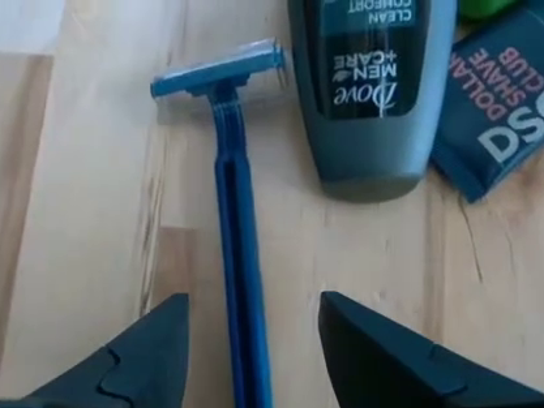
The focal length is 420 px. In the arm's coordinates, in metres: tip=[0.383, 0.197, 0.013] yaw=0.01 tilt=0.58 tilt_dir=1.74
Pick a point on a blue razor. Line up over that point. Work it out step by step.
Blue razor: at (239, 261)
Spot straight below the gripper: (262, 306)
Offset right in the image ≈ -0.006 m
Offset up in the image ≈ 0.013 m
Image right, in the arm's axes = (cos(yaw), sin(yaw)) = (cos(0.01), sin(0.01)) = (1.000, 0.010)
Image up, in the arm's axes = (-sin(yaw), cos(yaw)) = (-0.010, 1.000)
Move = offset right · image right + offset up · image up = -0.006 · (1.000, 0.010) + 0.013 · (-0.010, 1.000) = (-0.006, 0.013) m
New position = tip + move = (0.383, 0.197) + (-0.006, 0.013) = (0.377, 0.210) m
Length of the move = √((-0.006)² + 0.013²) = 0.014 m
Lined up to begin with (within 0.02 m)? 0.014 < 0.02, so yes
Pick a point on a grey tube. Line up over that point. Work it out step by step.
Grey tube: at (368, 90)
Spot straight below the gripper: (262, 306)
Offset right in the image ≈ 0.029 m
Offset up in the image ≈ 0.055 m
Image right, in the arm's axes = (cos(yaw), sin(yaw)) = (cos(0.01), sin(0.01)) = (1.000, 0.010)
Image up, in the arm's axes = (-sin(yaw), cos(yaw)) = (-0.010, 1.000)
Move = offset right · image right + offset up · image up = 0.029 · (1.000, 0.010) + 0.055 · (-0.010, 1.000) = (0.028, 0.055) m
New position = tip + move = (0.383, 0.197) + (0.028, 0.055) = (0.411, 0.252) m
Length of the move = √(0.028² + 0.055²) = 0.062 m
Lined up to begin with (within 0.02 m)? 0.062 ≥ 0.02, so no
